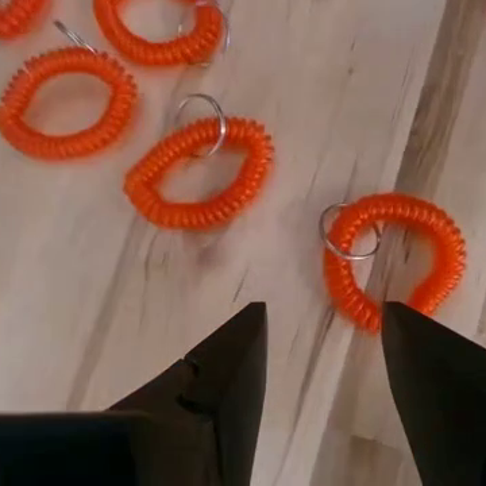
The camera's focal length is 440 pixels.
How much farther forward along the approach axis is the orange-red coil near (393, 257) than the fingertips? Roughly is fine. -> 0.06 m
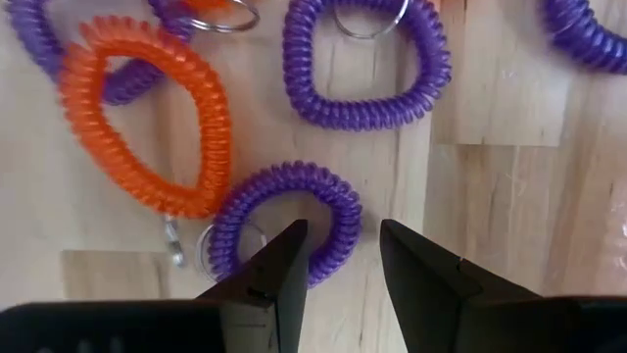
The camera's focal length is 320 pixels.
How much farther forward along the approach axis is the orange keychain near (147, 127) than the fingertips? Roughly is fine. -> 0.01 m
